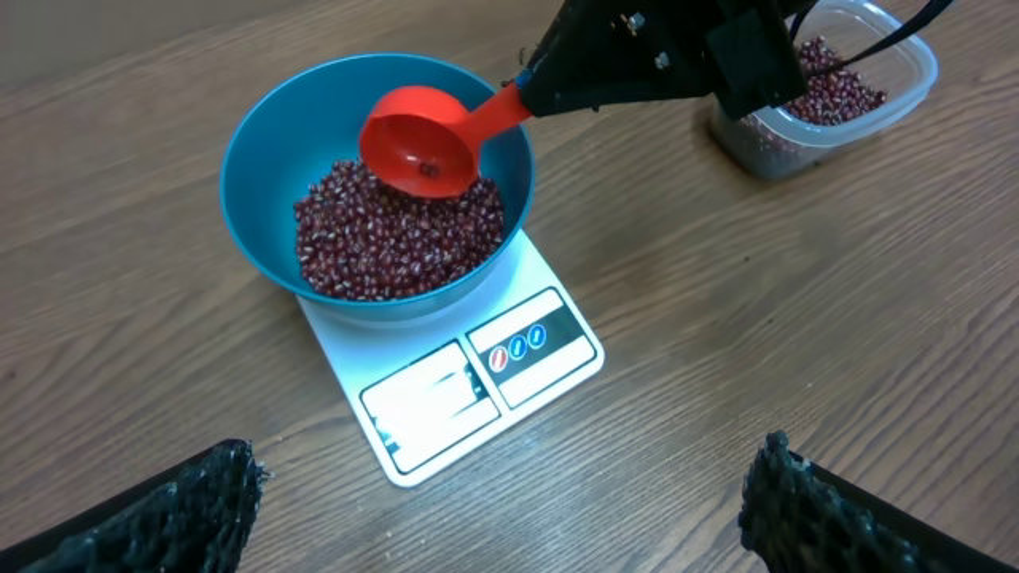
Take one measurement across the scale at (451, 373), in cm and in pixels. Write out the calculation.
True span ≈ 15.1 cm
Edge pixels: (347, 396), (564, 288)
Span in the image = √((564 - 347)² + (396 - 288)²) = 242 px
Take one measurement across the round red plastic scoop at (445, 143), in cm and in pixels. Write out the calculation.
True span ≈ 5.8 cm
Edge pixels: (444, 93), (447, 197)
Span in the image = √((447 - 444)² + (197 - 93)²) = 104 px
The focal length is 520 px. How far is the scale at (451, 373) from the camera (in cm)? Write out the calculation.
Depth = focal length × true span / span in the image = 520 × 15.1 / 242 = 32.4 cm
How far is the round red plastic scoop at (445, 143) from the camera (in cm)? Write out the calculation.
Depth = focal length × true span / span in the image = 520 × 5.8 / 104 = 29.0 cm
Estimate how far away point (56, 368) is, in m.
0.32
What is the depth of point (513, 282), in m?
0.34
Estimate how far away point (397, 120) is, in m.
0.26
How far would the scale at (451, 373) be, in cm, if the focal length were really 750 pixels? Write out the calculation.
Depth = focal length × true span / span in the image = 750 × 15.1 / 242 = 46.8 cm
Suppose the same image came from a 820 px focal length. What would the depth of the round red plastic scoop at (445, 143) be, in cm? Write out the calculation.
Depth = focal length × true span / span in the image = 820 × 5.8 / 104 = 45.7 cm
